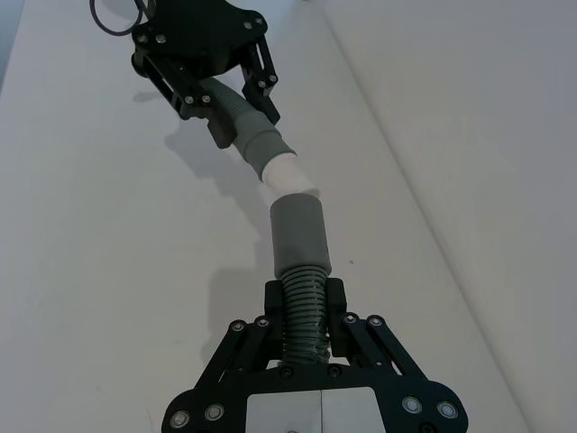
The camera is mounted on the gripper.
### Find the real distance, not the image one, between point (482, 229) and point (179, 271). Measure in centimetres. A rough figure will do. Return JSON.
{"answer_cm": 37}

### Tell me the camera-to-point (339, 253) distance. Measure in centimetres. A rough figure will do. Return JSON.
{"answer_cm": 37}

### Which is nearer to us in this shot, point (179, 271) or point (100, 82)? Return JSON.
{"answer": "point (179, 271)"}

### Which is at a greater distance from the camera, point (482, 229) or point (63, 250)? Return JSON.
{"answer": "point (482, 229)"}

